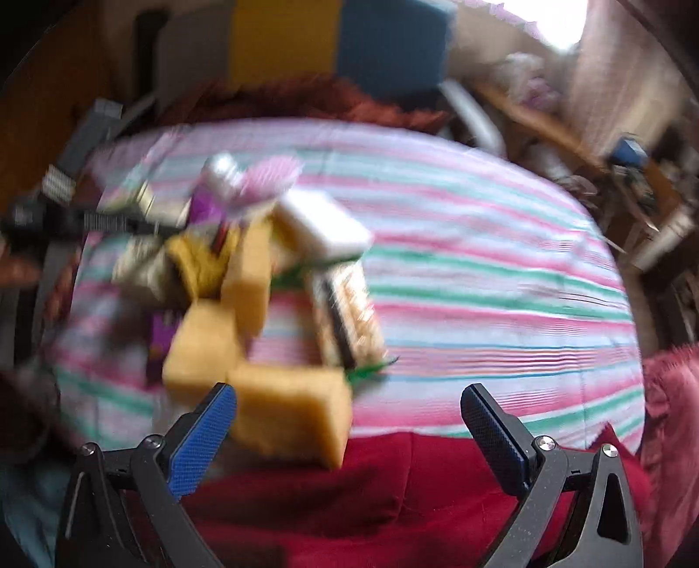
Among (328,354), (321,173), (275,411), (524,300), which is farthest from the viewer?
(321,173)

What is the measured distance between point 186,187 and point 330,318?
0.288 meters

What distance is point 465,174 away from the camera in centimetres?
36.3

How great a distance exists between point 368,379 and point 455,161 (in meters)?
0.379

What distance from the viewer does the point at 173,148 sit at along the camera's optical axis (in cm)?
34.9

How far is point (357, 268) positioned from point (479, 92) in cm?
109.0

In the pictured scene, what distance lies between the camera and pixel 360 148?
36.3 centimetres

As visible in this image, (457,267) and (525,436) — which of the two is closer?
(525,436)

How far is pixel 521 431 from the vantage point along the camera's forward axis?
0.226ft

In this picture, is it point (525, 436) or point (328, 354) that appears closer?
point (525, 436)

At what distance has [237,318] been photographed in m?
0.178

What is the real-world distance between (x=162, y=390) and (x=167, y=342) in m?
0.048

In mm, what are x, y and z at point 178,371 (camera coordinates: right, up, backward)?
(-97, -38, -128)

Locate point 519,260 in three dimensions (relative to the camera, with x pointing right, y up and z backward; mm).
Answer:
(222, 59, -293)

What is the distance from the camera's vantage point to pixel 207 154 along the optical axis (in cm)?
33.8

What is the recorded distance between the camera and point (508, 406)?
0.210 metres

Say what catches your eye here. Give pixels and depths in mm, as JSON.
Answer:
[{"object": "yellow sponge", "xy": [292, 411], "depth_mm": 143}]

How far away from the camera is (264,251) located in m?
0.182
